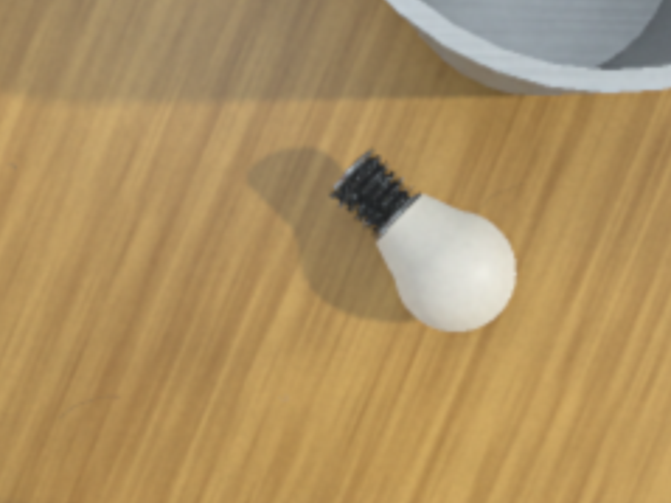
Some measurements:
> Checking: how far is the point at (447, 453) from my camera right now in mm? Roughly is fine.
219 millimeters
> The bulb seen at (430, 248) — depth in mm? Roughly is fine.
198 millimeters
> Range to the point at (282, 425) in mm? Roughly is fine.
222 millimeters
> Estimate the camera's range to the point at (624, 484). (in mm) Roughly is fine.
216 millimeters
